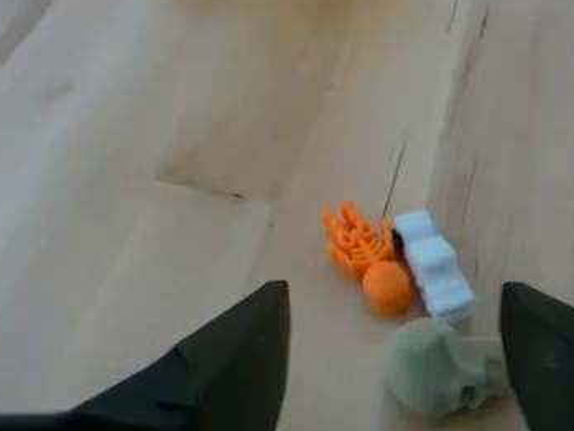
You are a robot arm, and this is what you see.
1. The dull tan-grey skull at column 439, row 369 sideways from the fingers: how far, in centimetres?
1.1 cm to the right.
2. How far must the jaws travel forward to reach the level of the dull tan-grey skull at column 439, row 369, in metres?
0.008 m.
